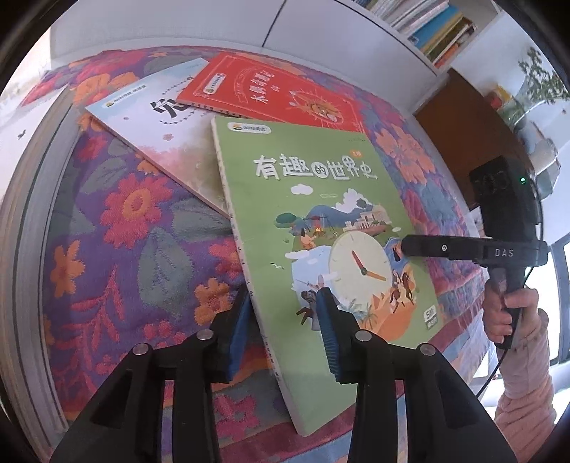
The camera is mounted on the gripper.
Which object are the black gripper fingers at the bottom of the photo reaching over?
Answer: An illustrated book
camera to the red book at <270, 93> distance pls
I need it in cm.
Answer: 20.3 cm
How far does the camera sit from the flowered cloth at <135, 249>? I need it in cm.
Answer: 10.1 cm
For this image, determine the depth of the pale book at <160, 131>. I need it in cm.
Answer: 13.4 cm
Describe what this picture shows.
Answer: Books with Asian writing on their covers lie on a patterned cloth, with black gripper fingers at the bottom and a hand holding a black device at the right.
Less than 30 cm from the camera: is that where the green book at <320, 221> is? (yes/no)
Answer: Yes
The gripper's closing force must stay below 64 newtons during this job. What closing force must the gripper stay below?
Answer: It must stay below 64 newtons.
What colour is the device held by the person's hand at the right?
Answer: The device is black.
